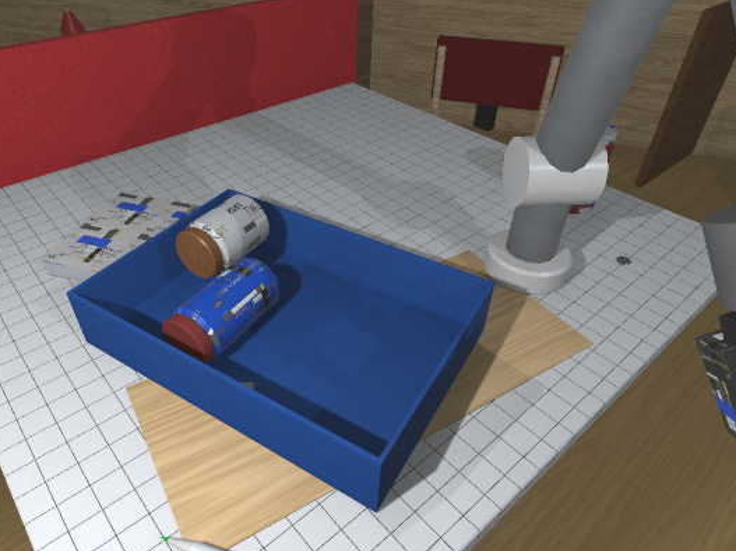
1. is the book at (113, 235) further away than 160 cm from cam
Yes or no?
no
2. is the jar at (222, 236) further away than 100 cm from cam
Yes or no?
no
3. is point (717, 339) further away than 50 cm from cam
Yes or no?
no
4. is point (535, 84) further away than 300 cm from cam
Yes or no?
no
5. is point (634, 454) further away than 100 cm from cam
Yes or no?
yes
